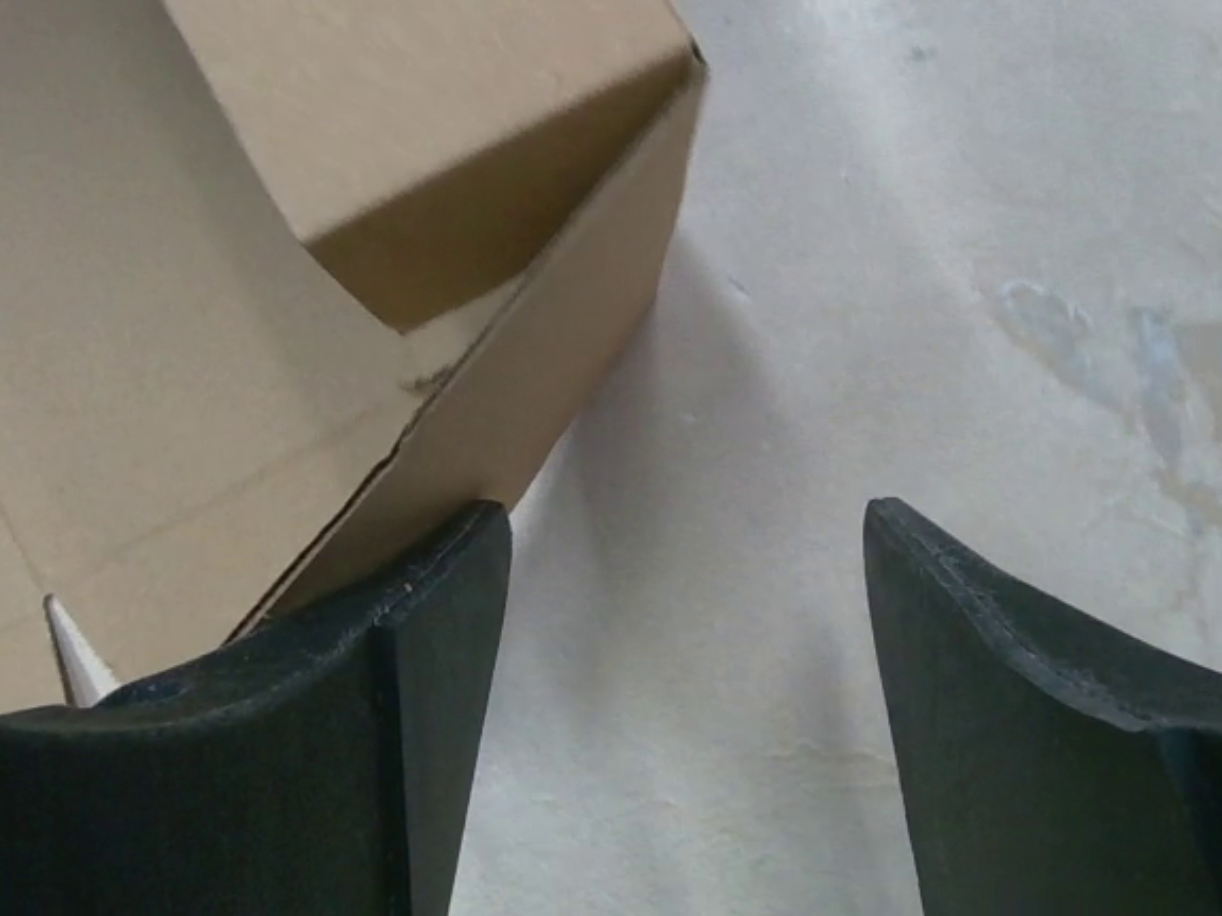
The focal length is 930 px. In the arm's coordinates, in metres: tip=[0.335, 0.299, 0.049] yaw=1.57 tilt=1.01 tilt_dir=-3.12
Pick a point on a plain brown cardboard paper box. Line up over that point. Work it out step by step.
Plain brown cardboard paper box: at (115, 417)
Where the gripper would land: (692, 517)
Gap right in the image ≈ -0.120 m
Gap up in the image ≈ 0.022 m
Image right, in the arm's axes = (cos(yaw), sin(yaw)) = (cos(1.57), sin(1.57)) = (0.001, 1.000)
Image up, in the arm's axes = (-sin(yaw), cos(yaw)) = (-1.000, 0.001)
Move = gap right * image right + gap up * image up = -0.120 * (0.001, 1.000) + 0.022 * (-1.000, 0.001) = (-0.022, -0.120) m
Target = tip + move = (0.335, 0.299) + (-0.022, -0.120) = (0.313, 0.179) m
Distance to move = sqrt((-0.022)^2 + (-0.120)^2) = 0.122 m
Already lined up (within 0.02 m)? 0.122 >= 0.02, so no
